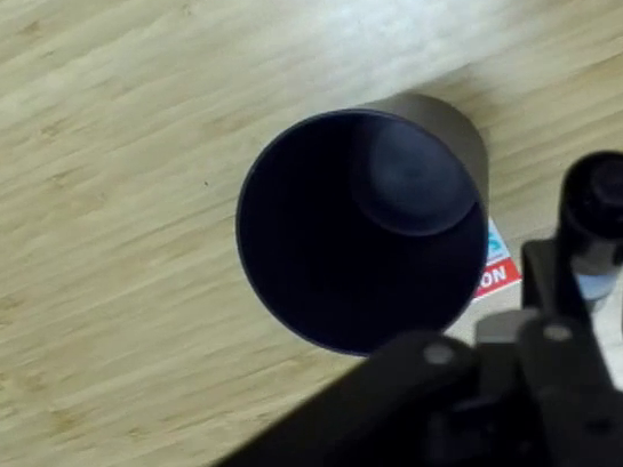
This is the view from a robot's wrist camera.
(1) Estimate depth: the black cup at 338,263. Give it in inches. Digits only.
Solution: 14.0
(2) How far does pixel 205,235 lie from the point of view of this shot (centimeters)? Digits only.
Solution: 43.9
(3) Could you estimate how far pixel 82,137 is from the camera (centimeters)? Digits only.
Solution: 44.1
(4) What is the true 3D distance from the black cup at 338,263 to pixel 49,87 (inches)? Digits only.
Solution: 7.2
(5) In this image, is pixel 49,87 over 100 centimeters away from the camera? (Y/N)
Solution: N.
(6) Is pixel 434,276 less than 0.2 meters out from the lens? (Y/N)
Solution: N.
